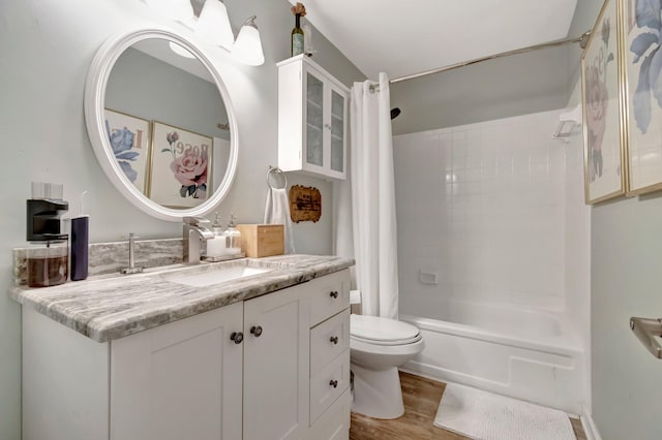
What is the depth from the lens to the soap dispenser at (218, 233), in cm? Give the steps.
Edge pixels: (215, 213), (215, 258)
Actual span across the line of sight ≈ 20.4 cm
Span in pixels = 258 - 213 = 45 px
Focal length ≈ 290 px
Distance = focal length * actual span / span in pixels = 290 * 20.4 / 45 = 131.5 cm
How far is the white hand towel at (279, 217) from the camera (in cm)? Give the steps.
Edge pixels: (279, 188), (285, 253)
Actual span across the line of sight ≈ 38.0 cm
Span in pixels = sqrt((285 - 279)^2 + (253 - 188)^2) = 65 px
Distance = focal length * actual span / span in pixels = 290 * 38.0 / 65 = 169.5 cm
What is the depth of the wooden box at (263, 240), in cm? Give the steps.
Edge pixels: (240, 240), (285, 240)
Actual span across the line of sight ≈ 22.1 cm
Span in pixels = 285 - 240 = 45 px
Distance = focal length * actual span / span in pixels = 290 * 22.1 / 45 = 142.4 cm
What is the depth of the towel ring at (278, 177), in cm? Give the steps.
Edge pixels: (276, 166), (276, 189)
Actual span across the line of sight ≈ 13.3 cm
Span in pixels = 189 - 166 = 23 px
Distance = focal length * actual span / span in pixels = 290 * 13.3 / 23 = 167.7 cm
